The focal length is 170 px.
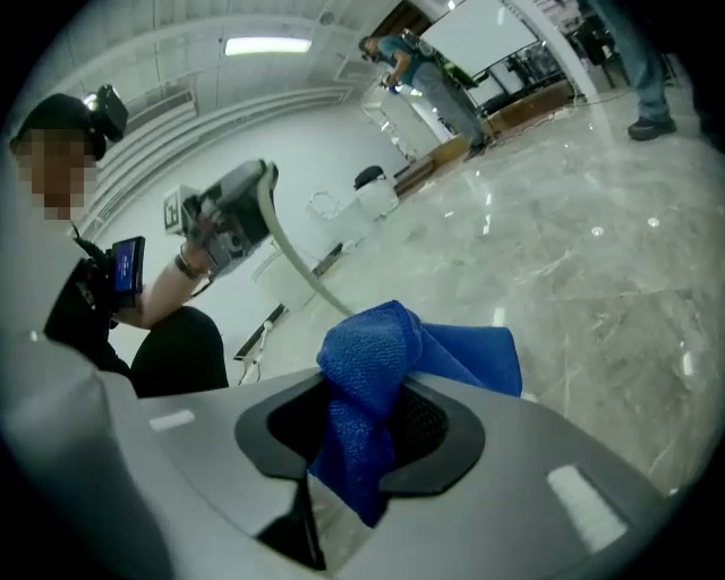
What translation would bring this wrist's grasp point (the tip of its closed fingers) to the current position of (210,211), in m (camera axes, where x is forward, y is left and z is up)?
(0.070, 0.202, 0.149)

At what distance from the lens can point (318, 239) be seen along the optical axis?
2318mm

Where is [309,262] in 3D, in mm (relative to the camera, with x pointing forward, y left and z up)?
(2212, 717, 264)

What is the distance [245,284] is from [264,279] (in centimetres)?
88.1

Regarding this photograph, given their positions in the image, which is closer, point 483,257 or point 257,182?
point 257,182

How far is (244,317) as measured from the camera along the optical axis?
1.75 metres

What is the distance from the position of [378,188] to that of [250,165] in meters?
2.16

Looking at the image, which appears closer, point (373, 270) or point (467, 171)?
point (373, 270)

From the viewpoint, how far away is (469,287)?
348 mm

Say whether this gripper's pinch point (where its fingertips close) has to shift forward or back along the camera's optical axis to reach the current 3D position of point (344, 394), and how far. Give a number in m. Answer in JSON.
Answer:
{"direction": "back", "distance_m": 0.026}

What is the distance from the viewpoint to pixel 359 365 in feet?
0.27

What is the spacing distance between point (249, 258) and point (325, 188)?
1529 mm

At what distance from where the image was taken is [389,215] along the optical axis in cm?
188.6

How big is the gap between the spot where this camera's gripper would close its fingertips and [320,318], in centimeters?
80.5

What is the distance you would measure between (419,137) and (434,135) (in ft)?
1.25

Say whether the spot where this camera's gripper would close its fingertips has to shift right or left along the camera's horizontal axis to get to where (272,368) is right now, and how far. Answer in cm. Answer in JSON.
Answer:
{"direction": "left", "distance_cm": 47.9}

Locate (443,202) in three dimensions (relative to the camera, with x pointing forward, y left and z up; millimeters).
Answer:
(923, -482, 482)

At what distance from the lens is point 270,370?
78.1cm

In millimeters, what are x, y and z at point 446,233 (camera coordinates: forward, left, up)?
(610, -322, 186)

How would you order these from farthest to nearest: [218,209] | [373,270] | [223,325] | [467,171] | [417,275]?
[223,325] → [467,171] → [373,270] → [417,275] → [218,209]

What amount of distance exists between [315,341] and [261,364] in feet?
2.10

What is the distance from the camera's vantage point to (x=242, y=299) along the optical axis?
1.76 meters

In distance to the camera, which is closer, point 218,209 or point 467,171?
point 218,209

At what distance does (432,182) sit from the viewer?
1626 millimetres

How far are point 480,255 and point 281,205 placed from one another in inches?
94.27

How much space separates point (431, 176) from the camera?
2.15 metres

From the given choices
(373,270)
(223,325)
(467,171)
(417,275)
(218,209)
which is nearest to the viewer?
(218,209)
